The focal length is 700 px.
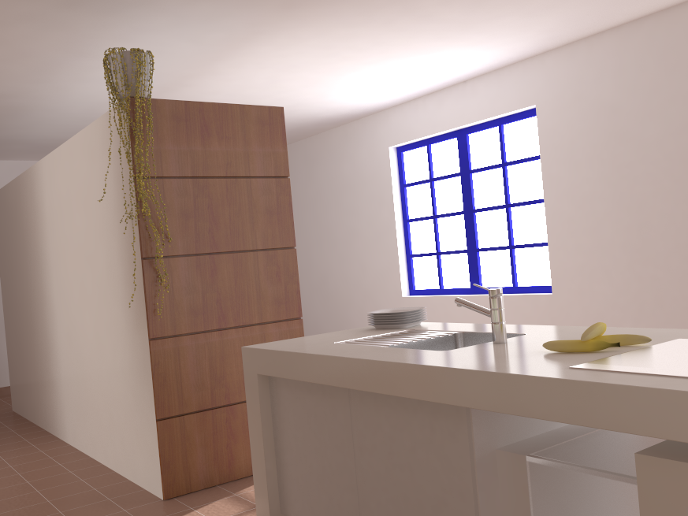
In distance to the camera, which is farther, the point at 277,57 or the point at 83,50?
the point at 277,57

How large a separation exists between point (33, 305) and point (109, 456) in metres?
1.83

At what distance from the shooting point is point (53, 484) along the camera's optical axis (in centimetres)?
386

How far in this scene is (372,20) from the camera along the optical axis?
4.15 meters

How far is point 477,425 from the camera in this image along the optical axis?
1873mm

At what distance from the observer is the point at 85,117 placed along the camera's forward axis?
5865mm

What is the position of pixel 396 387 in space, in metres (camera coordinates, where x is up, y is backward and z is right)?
(-0.37, -2.00, 0.15)

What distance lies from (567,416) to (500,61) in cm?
428

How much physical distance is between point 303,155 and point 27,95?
3.36 metres

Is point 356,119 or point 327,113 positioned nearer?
point 327,113

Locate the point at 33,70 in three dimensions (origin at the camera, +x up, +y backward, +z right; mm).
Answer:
(1205, -4468, -1995)

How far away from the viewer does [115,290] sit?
378cm

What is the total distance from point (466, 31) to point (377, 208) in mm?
2579

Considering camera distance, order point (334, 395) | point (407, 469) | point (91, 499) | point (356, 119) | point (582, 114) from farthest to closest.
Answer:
point (356, 119)
point (582, 114)
point (91, 499)
point (334, 395)
point (407, 469)

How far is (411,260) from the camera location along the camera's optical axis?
6692 mm

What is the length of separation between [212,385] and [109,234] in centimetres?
101

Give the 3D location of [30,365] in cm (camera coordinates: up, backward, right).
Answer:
(-88, -563, -255)

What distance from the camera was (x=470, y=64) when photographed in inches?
210

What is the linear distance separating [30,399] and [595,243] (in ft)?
15.1

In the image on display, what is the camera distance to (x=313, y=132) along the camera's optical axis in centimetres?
749

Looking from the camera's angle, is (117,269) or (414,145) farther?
(414,145)

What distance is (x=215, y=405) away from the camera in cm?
361

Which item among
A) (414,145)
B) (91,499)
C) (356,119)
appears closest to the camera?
(91,499)
